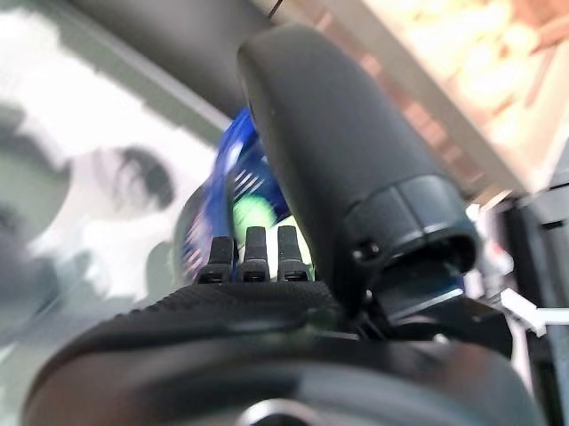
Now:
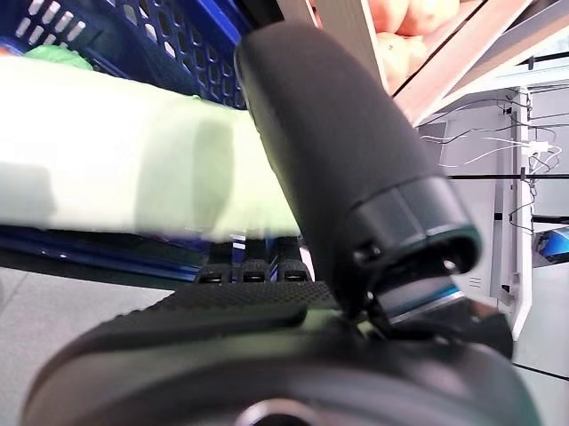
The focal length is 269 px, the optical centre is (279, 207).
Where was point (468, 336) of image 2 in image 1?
on the gripper
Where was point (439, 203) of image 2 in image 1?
on the gripper
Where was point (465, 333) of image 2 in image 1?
on the gripper
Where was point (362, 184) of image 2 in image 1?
on the gripper
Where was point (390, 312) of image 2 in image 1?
on the gripper
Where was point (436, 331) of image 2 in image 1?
on the gripper
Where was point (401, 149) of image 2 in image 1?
on the gripper
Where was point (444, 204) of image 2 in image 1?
on the gripper
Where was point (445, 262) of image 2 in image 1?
on the gripper
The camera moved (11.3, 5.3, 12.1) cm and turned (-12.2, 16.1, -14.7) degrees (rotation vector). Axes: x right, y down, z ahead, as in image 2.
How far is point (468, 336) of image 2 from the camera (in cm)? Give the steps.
In image 1: it moves with the camera, so can't triangulate
Estimated depth ≈ 5.5 cm
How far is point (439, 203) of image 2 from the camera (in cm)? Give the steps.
In image 1: it moves with the camera, so can't triangulate
Estimated depth ≈ 5.3 cm
